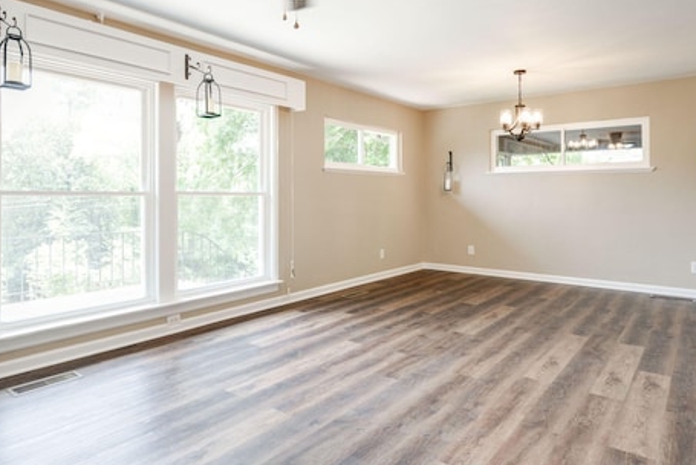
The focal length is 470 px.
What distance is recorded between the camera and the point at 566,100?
6.48 metres

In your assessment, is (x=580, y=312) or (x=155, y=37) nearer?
(x=155, y=37)

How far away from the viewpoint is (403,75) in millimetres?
5452

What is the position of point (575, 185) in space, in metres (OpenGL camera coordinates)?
(2.94, 0.63, -6.51)

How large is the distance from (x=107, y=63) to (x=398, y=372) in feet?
10.1

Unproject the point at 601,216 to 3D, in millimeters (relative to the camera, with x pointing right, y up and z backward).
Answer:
(3165, 228, -6364)

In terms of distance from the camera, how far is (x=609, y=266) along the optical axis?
639 centimetres

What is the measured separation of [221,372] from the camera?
126 inches

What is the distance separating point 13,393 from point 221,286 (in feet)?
6.58

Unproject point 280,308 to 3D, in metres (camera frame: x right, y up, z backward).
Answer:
(-0.73, -0.79, -4.97)

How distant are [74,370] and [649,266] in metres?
6.27

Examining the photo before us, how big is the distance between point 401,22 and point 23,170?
120 inches

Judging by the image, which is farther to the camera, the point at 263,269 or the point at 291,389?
the point at 263,269

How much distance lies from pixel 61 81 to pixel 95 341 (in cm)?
196

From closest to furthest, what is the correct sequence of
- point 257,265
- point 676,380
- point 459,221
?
point 676,380 → point 257,265 → point 459,221

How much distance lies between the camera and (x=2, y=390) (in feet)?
9.00

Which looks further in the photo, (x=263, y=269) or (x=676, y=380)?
(x=263, y=269)

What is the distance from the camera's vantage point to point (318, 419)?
263cm

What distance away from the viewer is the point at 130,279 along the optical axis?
3.75 meters

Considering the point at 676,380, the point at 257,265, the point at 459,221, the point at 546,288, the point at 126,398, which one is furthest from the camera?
the point at 459,221

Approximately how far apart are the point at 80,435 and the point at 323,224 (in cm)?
370

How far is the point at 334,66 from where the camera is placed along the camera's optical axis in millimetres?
5015

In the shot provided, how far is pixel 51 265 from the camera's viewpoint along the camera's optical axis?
3.22 metres
